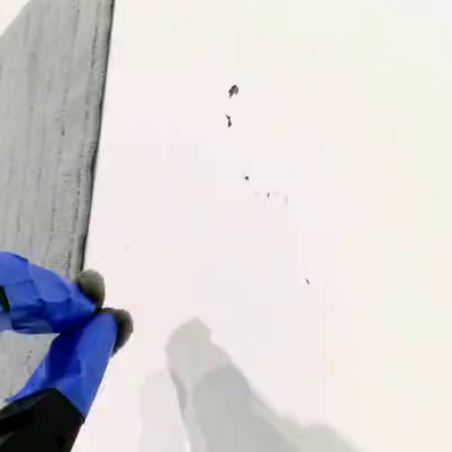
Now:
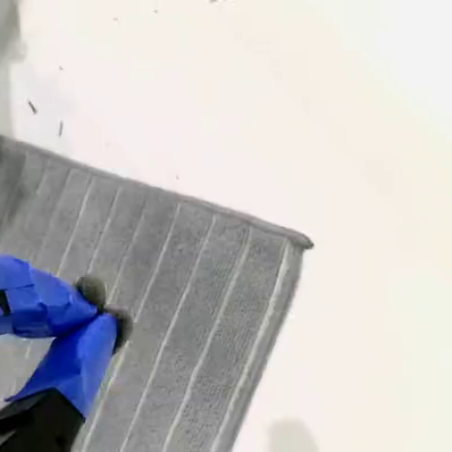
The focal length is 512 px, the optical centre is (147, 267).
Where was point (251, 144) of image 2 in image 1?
out of view
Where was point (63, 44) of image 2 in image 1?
out of view
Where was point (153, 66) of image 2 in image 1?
out of view
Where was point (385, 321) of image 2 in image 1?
out of view
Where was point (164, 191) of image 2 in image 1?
out of view
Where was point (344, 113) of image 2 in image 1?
out of view
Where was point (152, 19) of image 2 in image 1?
out of view
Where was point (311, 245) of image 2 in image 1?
out of view
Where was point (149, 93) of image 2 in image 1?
out of view
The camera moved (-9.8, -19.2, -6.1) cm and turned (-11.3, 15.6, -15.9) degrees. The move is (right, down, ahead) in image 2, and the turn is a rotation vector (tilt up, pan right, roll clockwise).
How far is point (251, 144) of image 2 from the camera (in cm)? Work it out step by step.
Match in image 1: out of view, so can't triangulate
Depth: about 24.7 cm
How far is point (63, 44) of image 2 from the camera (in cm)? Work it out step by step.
Match in image 1: out of view, so can't triangulate
Depth: about 32.6 cm
